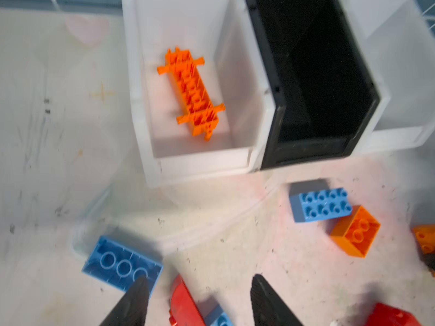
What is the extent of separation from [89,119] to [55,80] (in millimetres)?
63

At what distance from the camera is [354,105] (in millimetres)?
224

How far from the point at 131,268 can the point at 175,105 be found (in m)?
0.179

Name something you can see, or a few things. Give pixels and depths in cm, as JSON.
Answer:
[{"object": "upturned blue brick", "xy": [119, 262], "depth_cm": 15.2}]

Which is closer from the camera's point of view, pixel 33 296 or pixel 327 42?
pixel 33 296

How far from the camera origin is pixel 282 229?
0.224 metres

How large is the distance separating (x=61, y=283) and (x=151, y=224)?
3.70 inches

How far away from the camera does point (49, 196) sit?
16.9 cm

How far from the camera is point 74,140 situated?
19.1 centimetres

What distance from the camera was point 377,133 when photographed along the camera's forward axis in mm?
241

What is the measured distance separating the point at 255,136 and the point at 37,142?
23.2cm

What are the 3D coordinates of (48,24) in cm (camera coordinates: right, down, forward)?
(-21.8, -16.7, 22.5)

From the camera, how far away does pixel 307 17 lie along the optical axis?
0.838 ft

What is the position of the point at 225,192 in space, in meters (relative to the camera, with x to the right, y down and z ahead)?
(0.008, 0.034, 0.219)

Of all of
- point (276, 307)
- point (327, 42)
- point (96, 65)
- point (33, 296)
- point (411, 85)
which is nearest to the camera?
point (276, 307)

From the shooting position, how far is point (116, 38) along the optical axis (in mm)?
243

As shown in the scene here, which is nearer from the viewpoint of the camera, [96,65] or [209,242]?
[209,242]

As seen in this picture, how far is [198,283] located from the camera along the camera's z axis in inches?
7.19
